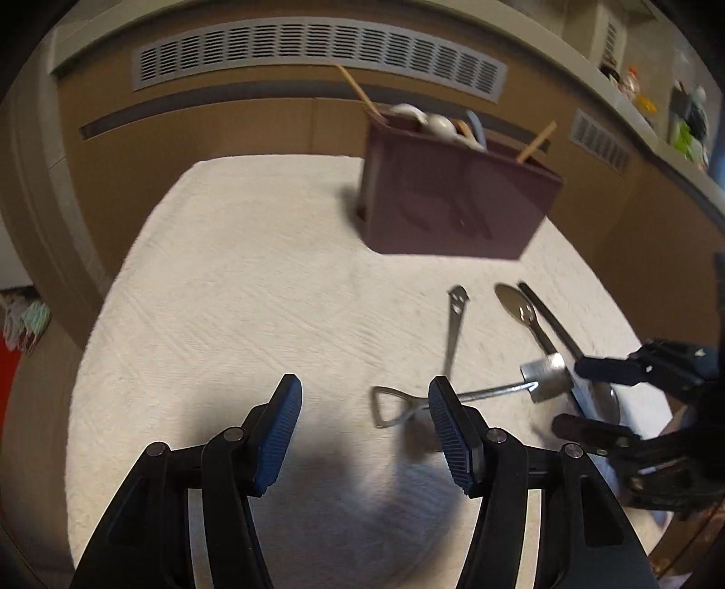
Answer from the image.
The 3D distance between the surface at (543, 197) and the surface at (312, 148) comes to 13 in.
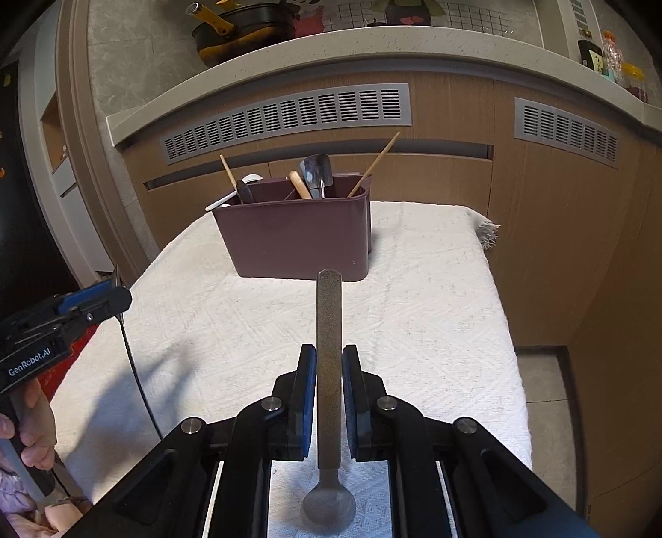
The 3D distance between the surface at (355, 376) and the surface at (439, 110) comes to 18 in.
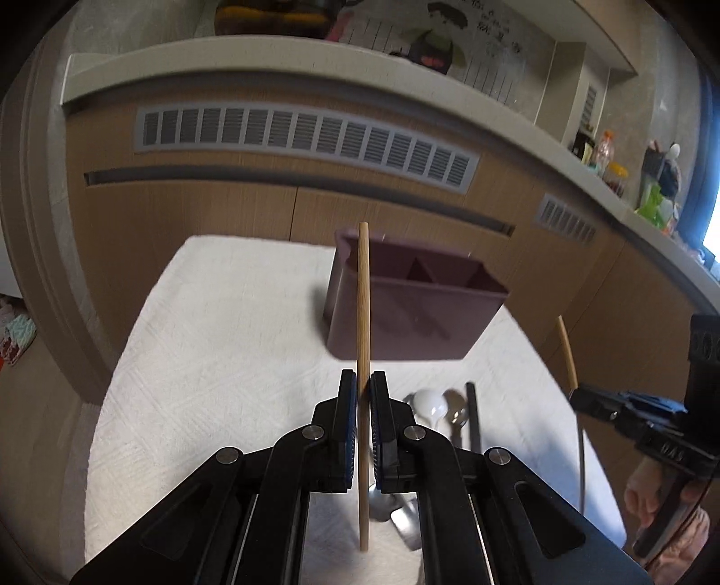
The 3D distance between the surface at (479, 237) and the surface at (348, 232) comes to 14 in.
